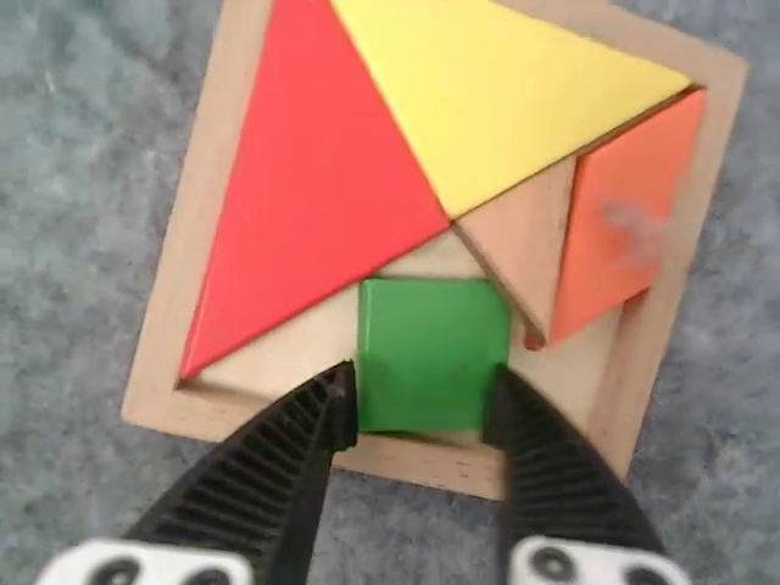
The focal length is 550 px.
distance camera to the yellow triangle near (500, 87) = 13cm.
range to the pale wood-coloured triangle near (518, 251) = 13cm.
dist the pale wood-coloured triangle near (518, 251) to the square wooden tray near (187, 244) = 8cm.
